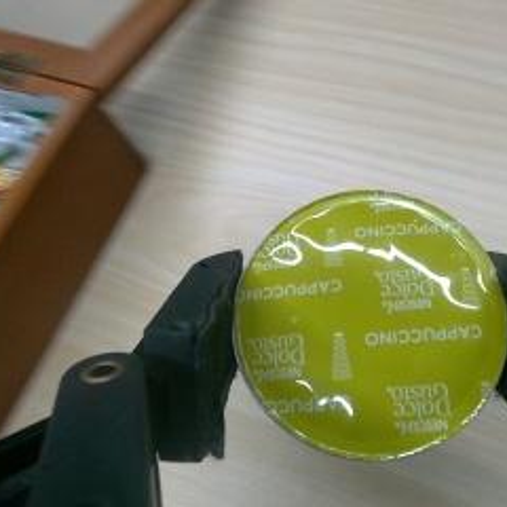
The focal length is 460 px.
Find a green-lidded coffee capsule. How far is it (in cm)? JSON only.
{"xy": [372, 313], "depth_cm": 7.8}
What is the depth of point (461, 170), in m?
0.19
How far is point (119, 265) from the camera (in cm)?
19.3
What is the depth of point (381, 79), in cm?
21.5
